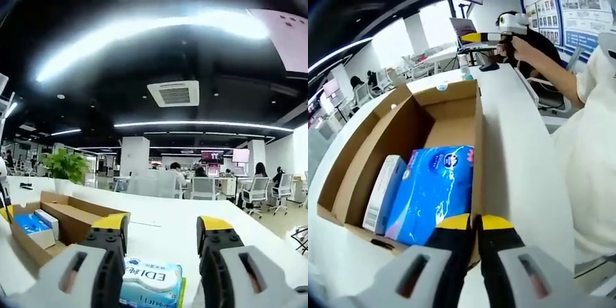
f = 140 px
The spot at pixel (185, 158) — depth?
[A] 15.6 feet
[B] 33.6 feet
[A] 15.6 feet

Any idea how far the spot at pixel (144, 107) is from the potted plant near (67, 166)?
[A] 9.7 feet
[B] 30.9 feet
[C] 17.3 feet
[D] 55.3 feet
[A] 9.7 feet

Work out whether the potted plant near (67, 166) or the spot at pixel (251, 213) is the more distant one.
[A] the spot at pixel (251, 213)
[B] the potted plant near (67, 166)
[A] the spot at pixel (251, 213)

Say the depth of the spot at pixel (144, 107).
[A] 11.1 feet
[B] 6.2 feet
[A] 11.1 feet

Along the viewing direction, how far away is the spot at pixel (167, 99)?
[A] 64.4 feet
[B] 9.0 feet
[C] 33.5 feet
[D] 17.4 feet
[B] 9.0 feet

